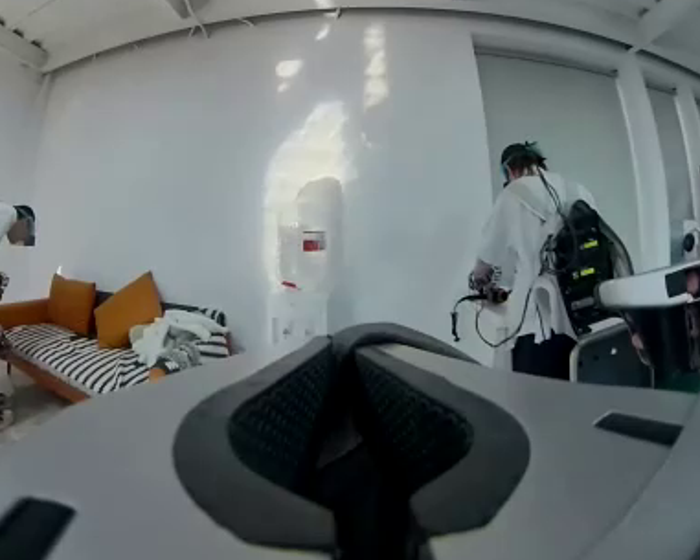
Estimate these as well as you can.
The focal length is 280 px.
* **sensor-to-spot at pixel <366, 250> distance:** 5.3 feet.
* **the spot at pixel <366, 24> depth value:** 4.5 feet.
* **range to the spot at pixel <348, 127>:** 4.9 feet.
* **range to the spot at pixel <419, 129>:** 4.9 feet.
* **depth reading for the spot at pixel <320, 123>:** 4.9 feet.
